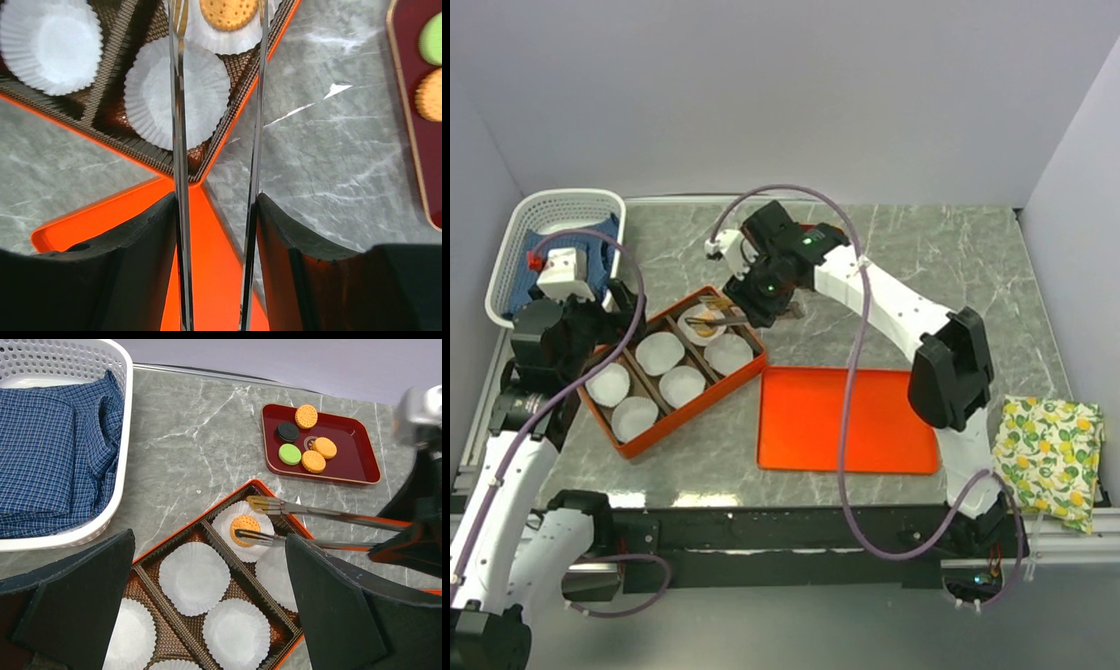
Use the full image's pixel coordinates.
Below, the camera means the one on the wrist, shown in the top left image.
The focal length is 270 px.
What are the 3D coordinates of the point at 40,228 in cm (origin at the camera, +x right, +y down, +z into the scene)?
(-19.9, 6.9, 28.9)

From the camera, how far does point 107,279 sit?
62 millimetres

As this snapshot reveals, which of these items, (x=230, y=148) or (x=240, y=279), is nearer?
(x=230, y=148)

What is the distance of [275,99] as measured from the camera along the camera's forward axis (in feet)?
0.839

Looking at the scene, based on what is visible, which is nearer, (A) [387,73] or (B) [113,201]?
(A) [387,73]

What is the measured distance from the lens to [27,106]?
0.683 ft

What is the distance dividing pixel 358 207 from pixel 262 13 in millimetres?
212

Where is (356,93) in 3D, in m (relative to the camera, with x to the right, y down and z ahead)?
(0.122, -0.066, 0.252)

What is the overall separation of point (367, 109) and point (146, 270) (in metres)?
0.247

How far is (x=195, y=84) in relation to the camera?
0.795 feet

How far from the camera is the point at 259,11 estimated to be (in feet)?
0.721

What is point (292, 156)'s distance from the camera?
272 mm

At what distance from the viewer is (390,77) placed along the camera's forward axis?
247 mm

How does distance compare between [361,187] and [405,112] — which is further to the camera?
[361,187]

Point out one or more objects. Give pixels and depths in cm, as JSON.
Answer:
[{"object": "orange cookie", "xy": [228, 12], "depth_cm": 22.1}, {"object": "flat orange lid", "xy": [207, 276], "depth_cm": 31.7}]

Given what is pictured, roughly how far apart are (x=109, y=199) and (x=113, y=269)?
0.240 m

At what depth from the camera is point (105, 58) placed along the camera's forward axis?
20.5 cm

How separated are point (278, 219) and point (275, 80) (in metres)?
0.180
